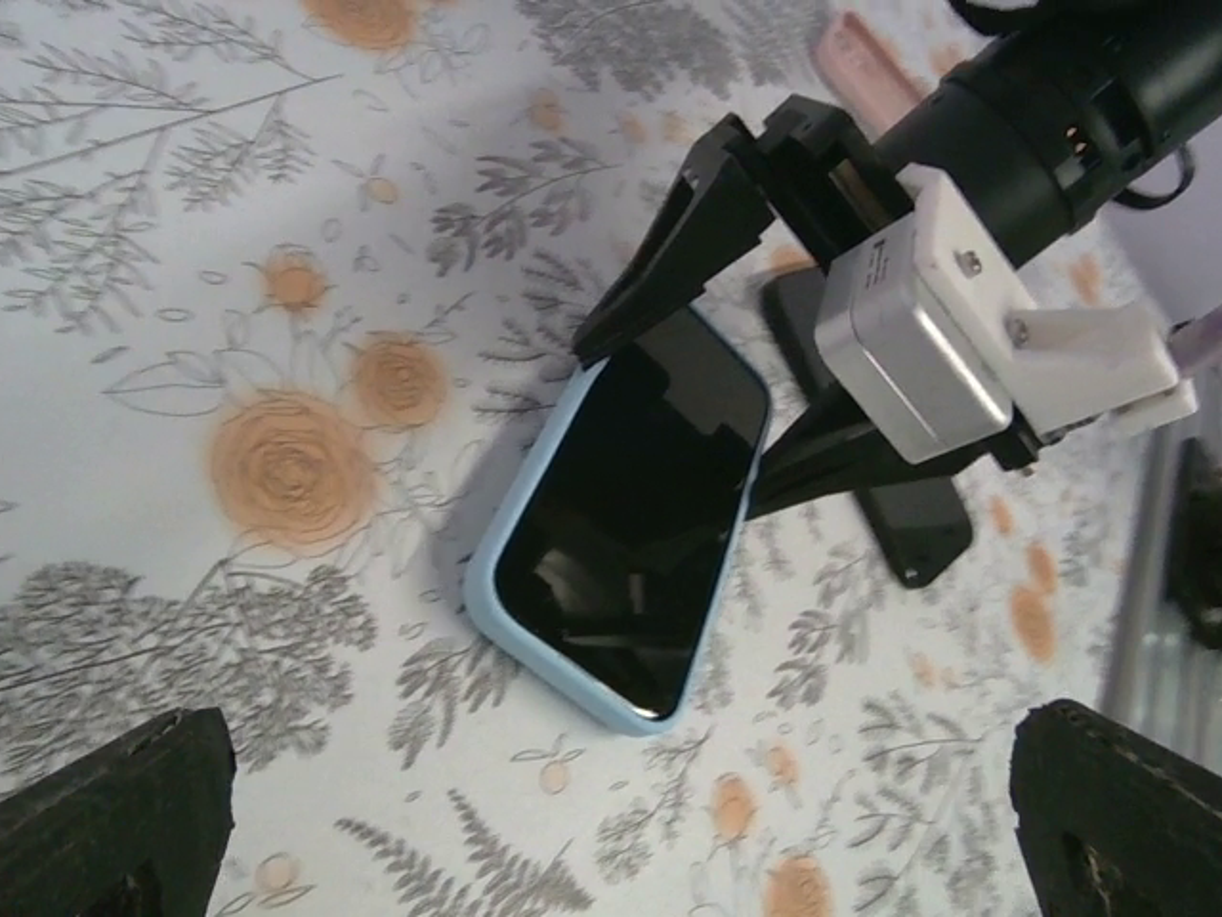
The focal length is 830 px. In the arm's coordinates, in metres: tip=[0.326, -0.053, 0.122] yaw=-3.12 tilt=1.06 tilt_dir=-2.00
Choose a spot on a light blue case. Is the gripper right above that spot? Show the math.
Light blue case: pixel (554, 501)
Spot straight below the gripper: (292, 809)
Offset right in the picture ≈ 0.057 m
Offset up in the picture ≈ 0.083 m
Picture right, in the arm's axes = (cos(yaw), sin(yaw)) = (cos(-3.12), sin(-3.12)) = (-1.000, -0.022)
Picture up, in the arm's axes = (-sin(yaw), cos(yaw)) = (0.022, -1.000)
Move = offset right × picture right + offset up × picture up = 0.057 × (-1.000, -0.022) + 0.083 × (0.022, -1.000) = (-0.055, -0.084) m
New position = tip + move = (0.326, -0.053) + (-0.055, -0.084) = (0.271, -0.137) m
Distance to move = √((-0.055)² + (-0.084)²) = 0.100 m
Lined up (within 0.02 m)? 0.100 ≥ 0.02, so no
